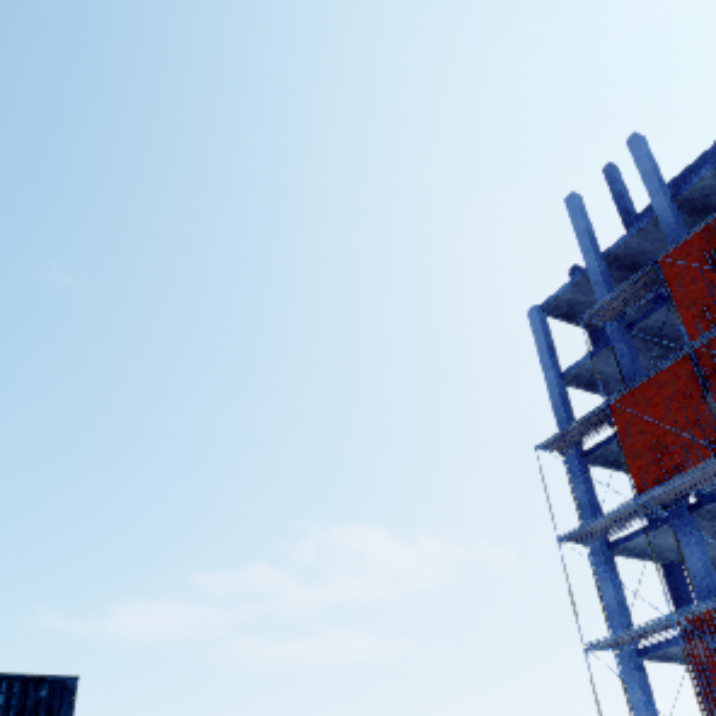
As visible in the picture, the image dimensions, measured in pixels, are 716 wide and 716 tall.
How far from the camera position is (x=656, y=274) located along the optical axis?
30394 millimetres

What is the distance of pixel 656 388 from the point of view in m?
28.2

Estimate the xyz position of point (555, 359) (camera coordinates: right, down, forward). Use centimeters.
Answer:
(909, -6, 3644)

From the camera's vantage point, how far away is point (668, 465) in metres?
27.1

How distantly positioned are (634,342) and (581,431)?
190 inches

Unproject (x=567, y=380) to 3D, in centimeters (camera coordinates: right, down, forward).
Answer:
(949, 94, 3590)

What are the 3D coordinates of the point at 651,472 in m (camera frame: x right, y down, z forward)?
(10.19, 3.92, 27.62)

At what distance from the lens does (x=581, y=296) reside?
122ft

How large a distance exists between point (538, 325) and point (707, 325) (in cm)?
1100

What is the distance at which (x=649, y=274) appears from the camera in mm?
30334

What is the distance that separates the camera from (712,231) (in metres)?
27.6

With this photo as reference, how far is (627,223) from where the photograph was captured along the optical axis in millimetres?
39378

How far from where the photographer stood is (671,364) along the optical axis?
27892 mm

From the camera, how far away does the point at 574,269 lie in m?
42.0
